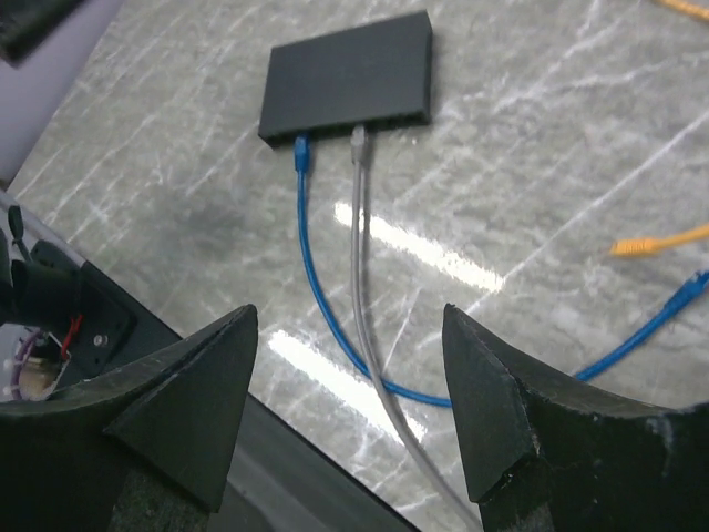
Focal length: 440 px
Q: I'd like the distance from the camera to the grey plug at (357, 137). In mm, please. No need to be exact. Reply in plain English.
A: Measured from the camera, the grey plug at (357, 137) is 375 millimetres away.
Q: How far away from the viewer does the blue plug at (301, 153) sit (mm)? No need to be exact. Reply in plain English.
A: Looking through the camera, the blue plug at (301, 153) is about 393 millimetres away.
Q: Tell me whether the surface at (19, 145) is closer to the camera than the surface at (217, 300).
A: No.
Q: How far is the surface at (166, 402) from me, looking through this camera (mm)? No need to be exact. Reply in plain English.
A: The surface at (166, 402) lies at roughly 82 millimetres from the camera.
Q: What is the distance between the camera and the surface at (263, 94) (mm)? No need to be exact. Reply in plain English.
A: The camera depth at the surface at (263, 94) is 454 millimetres.
